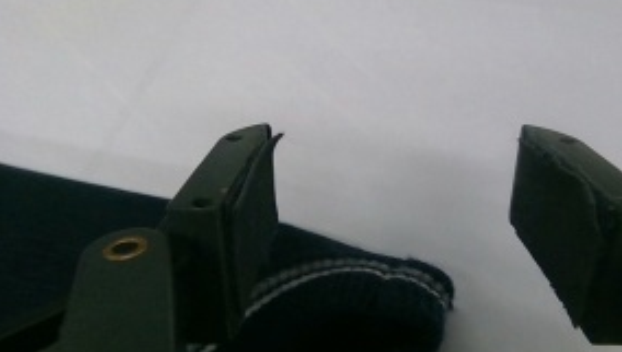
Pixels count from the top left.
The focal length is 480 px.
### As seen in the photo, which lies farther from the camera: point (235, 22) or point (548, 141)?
Point (235, 22).

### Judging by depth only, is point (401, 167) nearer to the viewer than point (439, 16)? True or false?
True.

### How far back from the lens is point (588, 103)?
156 millimetres.

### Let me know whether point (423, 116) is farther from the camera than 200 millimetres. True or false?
False.

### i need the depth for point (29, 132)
184 millimetres.

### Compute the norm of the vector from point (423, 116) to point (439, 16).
51 millimetres.

